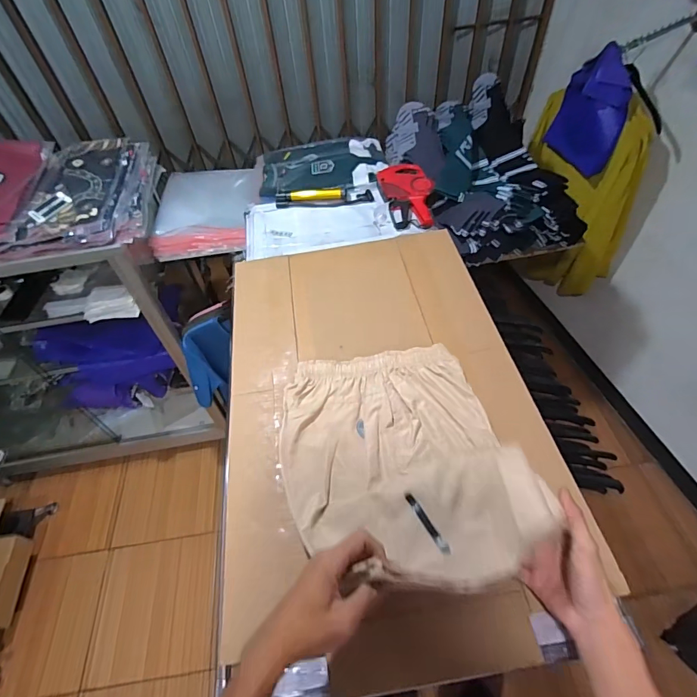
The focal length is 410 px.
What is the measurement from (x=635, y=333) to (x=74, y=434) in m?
2.265

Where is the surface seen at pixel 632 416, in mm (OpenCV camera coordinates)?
(1100, 258, 1628)

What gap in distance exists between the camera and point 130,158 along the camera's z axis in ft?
3.473

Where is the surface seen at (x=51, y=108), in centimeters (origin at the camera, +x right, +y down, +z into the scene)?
(-139.5, -113.1, 186.3)

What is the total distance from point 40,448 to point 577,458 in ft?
6.264

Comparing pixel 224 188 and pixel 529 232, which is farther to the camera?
pixel 224 188

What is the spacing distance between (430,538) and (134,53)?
2.123m

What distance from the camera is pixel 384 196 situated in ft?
3.442

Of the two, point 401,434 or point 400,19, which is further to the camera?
point 400,19

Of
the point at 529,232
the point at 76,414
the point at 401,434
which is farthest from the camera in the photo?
the point at 76,414

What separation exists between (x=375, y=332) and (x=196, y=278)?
2.929ft

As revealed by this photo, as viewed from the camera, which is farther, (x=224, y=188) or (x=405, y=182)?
(x=224, y=188)

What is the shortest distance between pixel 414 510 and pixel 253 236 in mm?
762

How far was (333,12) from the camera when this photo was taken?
164.6cm

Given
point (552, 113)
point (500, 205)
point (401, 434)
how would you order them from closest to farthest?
point (401, 434) → point (500, 205) → point (552, 113)

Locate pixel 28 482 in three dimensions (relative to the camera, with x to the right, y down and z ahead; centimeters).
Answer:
(-127.6, 52.7, 165.3)

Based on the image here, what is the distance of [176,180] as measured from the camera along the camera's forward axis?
50.78 inches

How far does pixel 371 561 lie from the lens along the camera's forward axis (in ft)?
1.404

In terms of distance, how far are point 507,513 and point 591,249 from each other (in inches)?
52.23

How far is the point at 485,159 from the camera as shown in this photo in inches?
43.76

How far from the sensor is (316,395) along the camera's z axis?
0.711 meters

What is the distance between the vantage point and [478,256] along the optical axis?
41.12 inches

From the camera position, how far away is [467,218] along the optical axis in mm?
949
